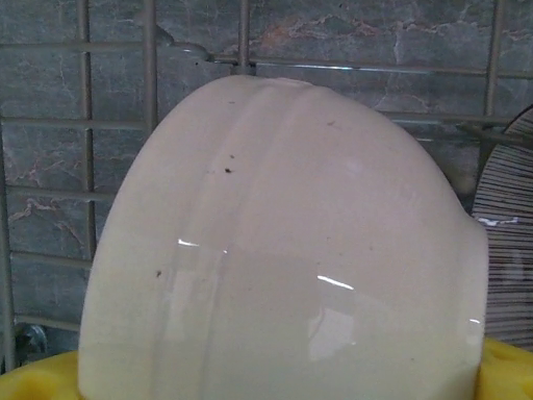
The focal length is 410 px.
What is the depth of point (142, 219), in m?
0.067
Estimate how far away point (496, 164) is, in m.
0.161
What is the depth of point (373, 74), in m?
0.208
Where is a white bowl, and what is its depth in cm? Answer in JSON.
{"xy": [285, 301], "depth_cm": 6.4}
